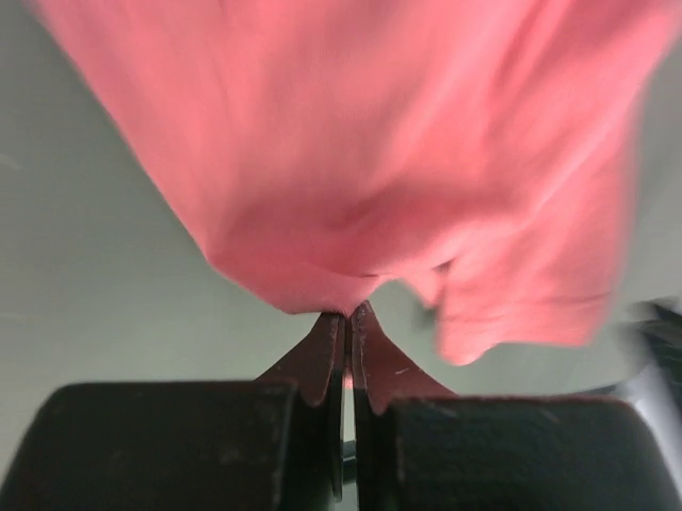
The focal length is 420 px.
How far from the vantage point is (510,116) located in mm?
196

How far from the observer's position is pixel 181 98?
13.0 centimetres

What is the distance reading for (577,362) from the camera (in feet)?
1.41

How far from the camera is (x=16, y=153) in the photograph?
0.12 metres

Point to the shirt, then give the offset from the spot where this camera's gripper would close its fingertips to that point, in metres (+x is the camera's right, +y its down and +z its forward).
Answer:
(373, 159), offset (0.010, -0.058, 0.019)

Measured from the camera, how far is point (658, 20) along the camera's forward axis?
189 millimetres

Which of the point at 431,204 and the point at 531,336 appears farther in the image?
the point at 531,336

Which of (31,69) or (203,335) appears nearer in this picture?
(31,69)

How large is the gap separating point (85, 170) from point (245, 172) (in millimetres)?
50

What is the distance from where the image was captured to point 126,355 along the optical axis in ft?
0.53

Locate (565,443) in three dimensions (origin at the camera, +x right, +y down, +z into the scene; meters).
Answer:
(0.016, 0.014, 0.031)

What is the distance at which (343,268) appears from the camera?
0.546 ft

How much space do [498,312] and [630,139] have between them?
0.16 m

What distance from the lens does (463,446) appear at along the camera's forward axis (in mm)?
31

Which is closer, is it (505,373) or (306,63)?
(306,63)

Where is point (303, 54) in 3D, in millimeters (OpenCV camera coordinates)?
(-15, -68, 140)

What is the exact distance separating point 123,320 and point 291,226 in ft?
0.24

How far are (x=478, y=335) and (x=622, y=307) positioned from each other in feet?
0.92
